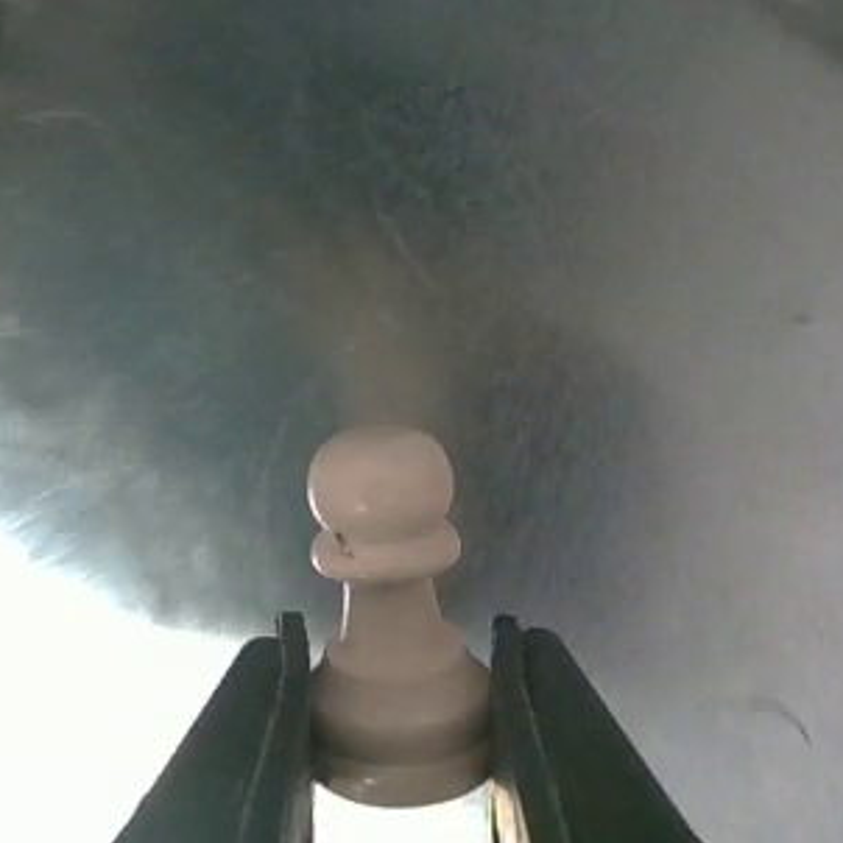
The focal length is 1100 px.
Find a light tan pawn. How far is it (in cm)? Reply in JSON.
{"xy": [389, 604], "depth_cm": 9.0}
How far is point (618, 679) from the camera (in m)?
0.119
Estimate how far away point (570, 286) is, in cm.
11.5
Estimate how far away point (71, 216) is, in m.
0.116
